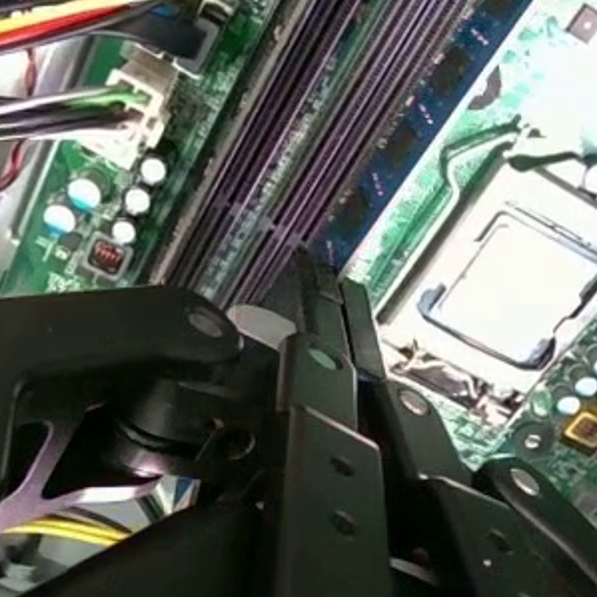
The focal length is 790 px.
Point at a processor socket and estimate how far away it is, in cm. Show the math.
Location: (528, 258)
Edges: (444, 363), (582, 192)
Size in the image = √((582 - 444)² + (363 - 192)²) = 220 px
Real size ≈ 5.6 cm
Distance from the camera = focal length × real size / size in the image = 790 × 5.6 / 220 = 20.1 cm
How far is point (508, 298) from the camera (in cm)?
20.4
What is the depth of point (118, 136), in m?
0.167
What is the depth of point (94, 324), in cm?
10.1
